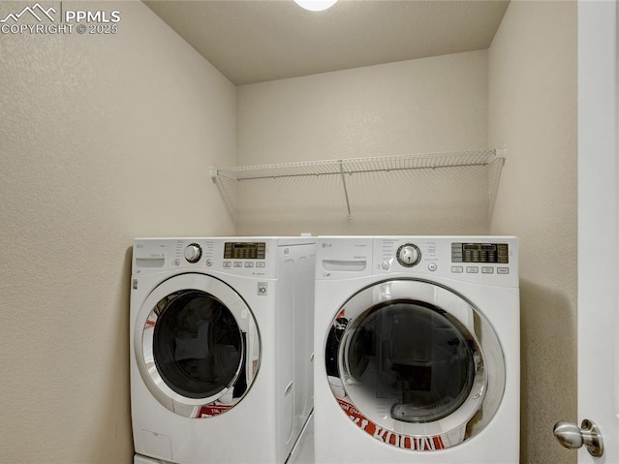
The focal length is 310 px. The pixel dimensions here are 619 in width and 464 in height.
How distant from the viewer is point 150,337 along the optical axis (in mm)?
1379

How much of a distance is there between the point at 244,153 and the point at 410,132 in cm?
123

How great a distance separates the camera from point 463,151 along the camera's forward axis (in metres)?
1.84

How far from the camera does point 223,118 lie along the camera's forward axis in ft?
7.46

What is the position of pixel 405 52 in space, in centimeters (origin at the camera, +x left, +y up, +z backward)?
(-62, 116, -201)

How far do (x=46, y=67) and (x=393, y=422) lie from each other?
5.96ft

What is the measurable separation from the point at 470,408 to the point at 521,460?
574 millimetres

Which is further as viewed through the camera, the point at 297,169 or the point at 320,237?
the point at 297,169

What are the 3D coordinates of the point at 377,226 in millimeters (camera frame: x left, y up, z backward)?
(-469, 41, -2159)

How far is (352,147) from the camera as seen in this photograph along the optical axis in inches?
86.1

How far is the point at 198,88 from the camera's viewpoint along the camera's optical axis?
201cm

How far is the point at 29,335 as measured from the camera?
106 centimetres

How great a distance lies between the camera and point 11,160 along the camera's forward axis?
40.1 inches

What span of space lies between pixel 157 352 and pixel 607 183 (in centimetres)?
158

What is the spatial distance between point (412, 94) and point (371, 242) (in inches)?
54.8

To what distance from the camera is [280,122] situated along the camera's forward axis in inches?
92.6

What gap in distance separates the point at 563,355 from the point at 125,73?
209cm

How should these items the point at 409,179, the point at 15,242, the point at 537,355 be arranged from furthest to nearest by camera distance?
the point at 409,179 → the point at 537,355 → the point at 15,242

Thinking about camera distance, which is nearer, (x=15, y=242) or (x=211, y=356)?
(x=15, y=242)

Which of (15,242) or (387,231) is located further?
(387,231)

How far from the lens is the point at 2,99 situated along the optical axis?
1000 mm

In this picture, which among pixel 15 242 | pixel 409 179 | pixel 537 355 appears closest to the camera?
pixel 15 242

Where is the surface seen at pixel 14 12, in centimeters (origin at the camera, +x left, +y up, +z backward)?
(99, 73, -104)
